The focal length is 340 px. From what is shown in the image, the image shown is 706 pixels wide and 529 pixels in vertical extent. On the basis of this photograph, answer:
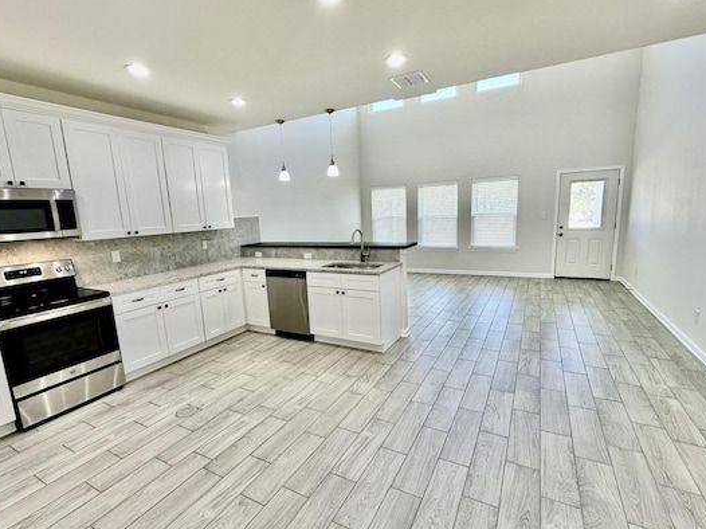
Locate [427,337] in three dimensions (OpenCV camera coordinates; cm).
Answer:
(88, 88, 403)

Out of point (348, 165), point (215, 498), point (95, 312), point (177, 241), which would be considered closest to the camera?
point (215, 498)

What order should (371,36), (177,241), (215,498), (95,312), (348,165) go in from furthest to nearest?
(348,165) → (177,241) → (95,312) → (371,36) → (215,498)

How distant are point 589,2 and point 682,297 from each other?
330 centimetres

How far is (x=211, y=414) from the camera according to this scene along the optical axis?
2.62 meters

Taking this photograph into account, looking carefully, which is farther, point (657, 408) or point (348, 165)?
point (348, 165)

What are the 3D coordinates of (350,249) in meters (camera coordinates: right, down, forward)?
(-0.03, -0.18, 4.17)

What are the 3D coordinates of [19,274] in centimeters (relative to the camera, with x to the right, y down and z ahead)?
(-274, 9, 275)

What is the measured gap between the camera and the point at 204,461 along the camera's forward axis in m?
2.12

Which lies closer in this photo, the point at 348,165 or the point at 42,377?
the point at 42,377

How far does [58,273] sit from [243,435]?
2.26 metres

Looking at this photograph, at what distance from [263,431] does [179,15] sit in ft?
8.85

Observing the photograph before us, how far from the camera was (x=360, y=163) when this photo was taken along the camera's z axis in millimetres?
8226

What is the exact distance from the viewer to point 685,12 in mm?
2267

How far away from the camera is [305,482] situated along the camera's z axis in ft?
6.29

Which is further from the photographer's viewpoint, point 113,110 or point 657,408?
point 113,110

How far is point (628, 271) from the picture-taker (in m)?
5.91

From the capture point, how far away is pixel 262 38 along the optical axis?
7.63 ft

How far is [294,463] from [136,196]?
2957 mm

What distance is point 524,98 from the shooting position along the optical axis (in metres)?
6.59

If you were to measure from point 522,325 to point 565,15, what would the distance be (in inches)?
127

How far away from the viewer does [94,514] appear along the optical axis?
1746mm

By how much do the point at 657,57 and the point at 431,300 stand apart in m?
4.67
